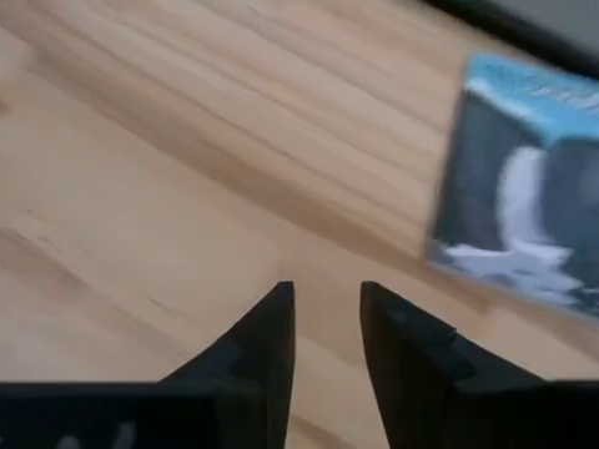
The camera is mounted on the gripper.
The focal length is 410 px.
Estimate how far from the lens point <73, 132> is.
A: 82.4 centimetres
B: 31.5 centimetres
C: 51.0 centimetres
=> B
I want to know how far point <73, 132> is from point <39, 356>.
A: 29.6 centimetres
B: 16.8 centimetres
=> B
what depth is point <587, 294> at
A: 67.8 centimetres
B: 15.0 centimetres
C: 31.9 centimetres
=> C
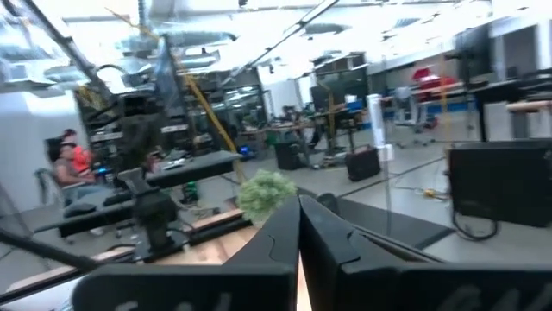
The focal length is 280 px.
Estimate how far from the lens point <108, 36> is.
A: 175.2 centimetres
B: 383.8 centimetres
=> B
I want to know how far point <354, 36> is from point <238, 61>.
A: 226.5 centimetres
B: 457.1 centimetres
=> A
what depth is point <275, 65> at
A: 996.9 centimetres
B: 539.4 centimetres
=> B
